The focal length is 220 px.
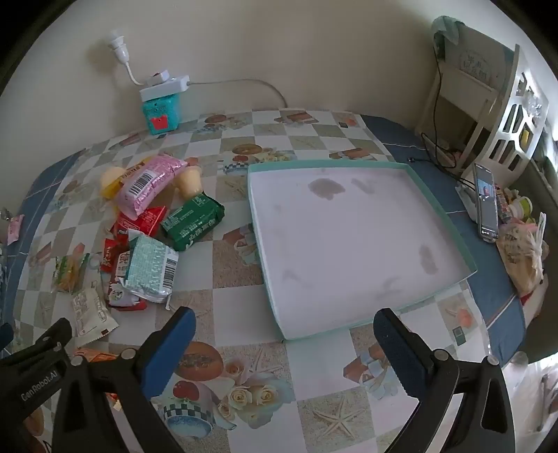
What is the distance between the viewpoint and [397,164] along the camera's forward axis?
327 mm

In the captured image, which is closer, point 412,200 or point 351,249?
point 351,249

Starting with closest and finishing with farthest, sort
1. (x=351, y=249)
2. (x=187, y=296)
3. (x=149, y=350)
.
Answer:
(x=149, y=350), (x=187, y=296), (x=351, y=249)

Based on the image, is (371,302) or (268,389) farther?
(371,302)

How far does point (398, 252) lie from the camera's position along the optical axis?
25.2 cm

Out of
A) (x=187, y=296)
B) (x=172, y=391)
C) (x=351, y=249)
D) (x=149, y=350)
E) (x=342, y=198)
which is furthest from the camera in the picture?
(x=342, y=198)

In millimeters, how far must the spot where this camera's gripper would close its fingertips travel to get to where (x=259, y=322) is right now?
82

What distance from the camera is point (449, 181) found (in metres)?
0.381

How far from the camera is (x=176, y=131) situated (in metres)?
0.395

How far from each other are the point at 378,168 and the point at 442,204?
0.511 ft

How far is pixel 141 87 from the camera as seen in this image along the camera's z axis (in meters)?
0.327

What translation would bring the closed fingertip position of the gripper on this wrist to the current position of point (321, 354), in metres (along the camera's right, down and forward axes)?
(0.035, 0.067, 0.053)

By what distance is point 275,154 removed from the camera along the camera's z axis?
1.143 feet

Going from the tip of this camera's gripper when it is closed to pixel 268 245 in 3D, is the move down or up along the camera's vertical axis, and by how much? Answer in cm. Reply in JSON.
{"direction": "up", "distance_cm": 3.7}

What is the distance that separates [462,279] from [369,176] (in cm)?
22.9

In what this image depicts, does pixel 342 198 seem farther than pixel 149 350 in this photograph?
Yes

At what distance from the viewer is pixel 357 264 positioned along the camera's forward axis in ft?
0.783

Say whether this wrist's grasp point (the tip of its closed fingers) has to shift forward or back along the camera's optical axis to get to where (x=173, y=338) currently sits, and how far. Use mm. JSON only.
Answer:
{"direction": "back", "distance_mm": 52}

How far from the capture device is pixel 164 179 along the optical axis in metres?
0.225

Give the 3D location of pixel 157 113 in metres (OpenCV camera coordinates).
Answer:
(-0.276, -0.291, 0.346)

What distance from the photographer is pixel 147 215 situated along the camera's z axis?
21.8cm

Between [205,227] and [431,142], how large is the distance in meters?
0.655

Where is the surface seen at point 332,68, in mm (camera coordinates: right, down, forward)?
(127, -450, 395)

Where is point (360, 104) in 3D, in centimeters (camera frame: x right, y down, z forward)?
(22.5, -40.9, 49.0)

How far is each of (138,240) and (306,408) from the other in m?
0.227

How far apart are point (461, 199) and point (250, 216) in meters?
0.450

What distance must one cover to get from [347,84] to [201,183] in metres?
0.472
